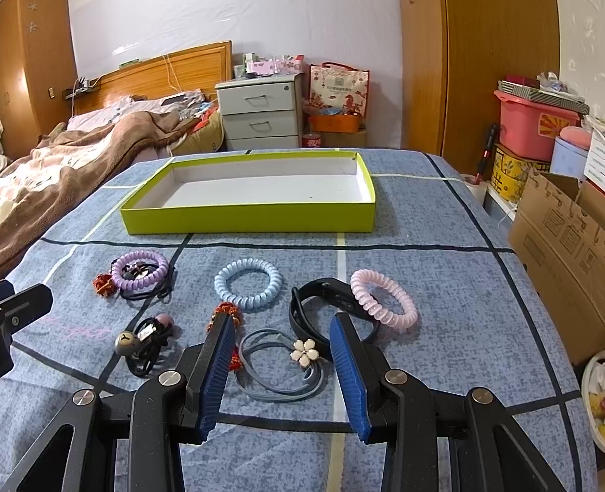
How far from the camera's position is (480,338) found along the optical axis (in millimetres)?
174

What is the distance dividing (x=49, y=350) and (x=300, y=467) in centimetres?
21.0

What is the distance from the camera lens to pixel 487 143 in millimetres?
928

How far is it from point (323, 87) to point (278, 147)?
469 mm

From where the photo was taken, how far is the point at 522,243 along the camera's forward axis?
0.603 meters

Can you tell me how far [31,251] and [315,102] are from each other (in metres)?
1.605

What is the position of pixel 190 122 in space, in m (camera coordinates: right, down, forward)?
(-0.530, -0.598, 1.266)

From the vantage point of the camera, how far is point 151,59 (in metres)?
1.527

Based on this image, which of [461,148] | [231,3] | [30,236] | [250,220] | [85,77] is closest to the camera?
[250,220]

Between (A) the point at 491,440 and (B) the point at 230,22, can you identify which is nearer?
(A) the point at 491,440

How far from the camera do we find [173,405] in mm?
66

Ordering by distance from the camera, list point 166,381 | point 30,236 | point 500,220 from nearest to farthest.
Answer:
1. point 166,381
2. point 30,236
3. point 500,220

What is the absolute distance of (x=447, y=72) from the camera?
0.845 m

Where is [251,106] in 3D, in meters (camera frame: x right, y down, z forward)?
(-0.238, -0.682, 1.322)

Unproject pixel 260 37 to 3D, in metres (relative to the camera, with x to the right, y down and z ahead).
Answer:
(-0.237, -1.293, 1.497)

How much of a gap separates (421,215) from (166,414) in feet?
1.011

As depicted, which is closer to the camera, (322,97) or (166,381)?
(166,381)

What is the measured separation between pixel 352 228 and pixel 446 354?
152 mm

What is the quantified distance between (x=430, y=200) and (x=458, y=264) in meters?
0.120

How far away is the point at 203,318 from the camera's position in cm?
20.6

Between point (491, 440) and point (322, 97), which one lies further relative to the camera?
point (322, 97)

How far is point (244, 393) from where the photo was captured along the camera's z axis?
156mm

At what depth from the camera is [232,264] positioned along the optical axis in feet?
0.798
